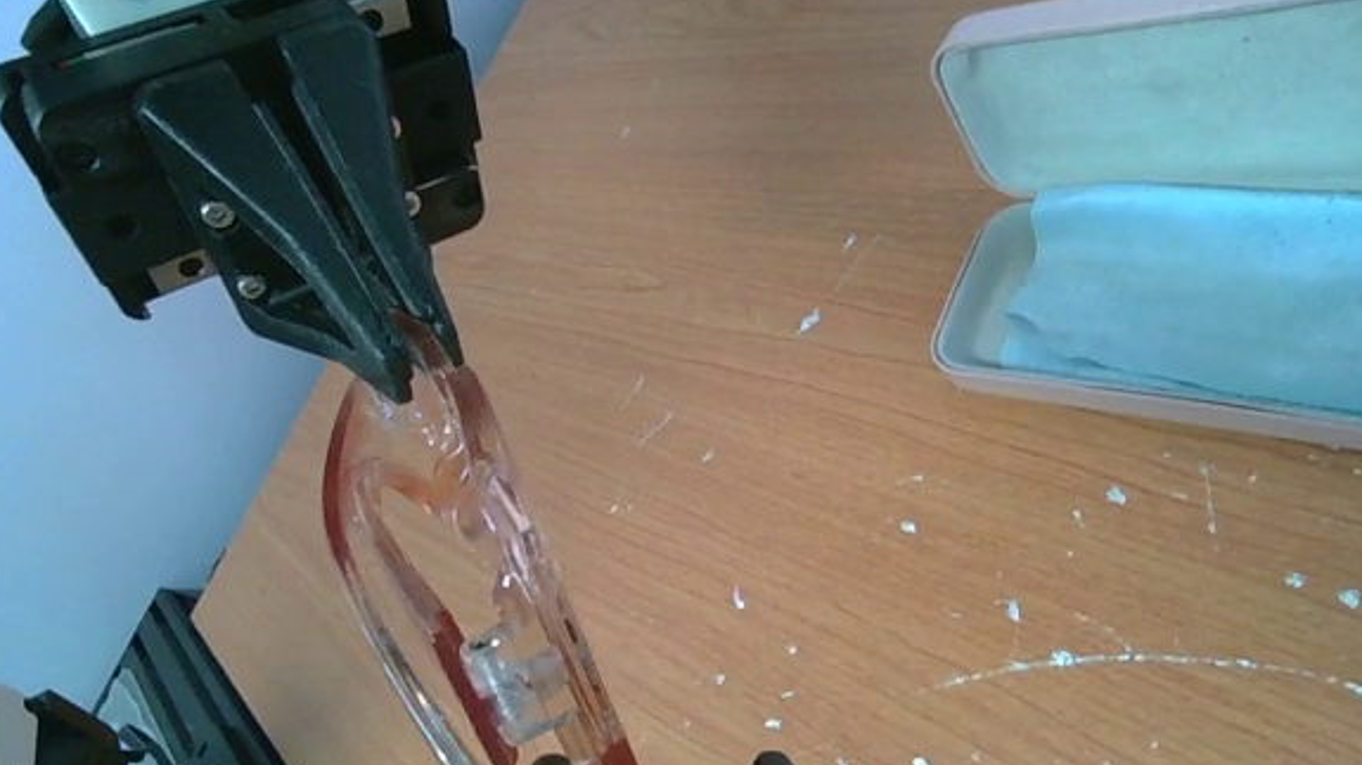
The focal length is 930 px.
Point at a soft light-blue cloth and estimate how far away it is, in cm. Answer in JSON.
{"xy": [1204, 292], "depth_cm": 27.5}
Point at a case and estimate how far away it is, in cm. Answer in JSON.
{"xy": [1256, 74], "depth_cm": 25.0}
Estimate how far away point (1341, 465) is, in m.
0.24
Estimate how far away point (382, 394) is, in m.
0.18
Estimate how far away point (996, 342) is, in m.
0.32
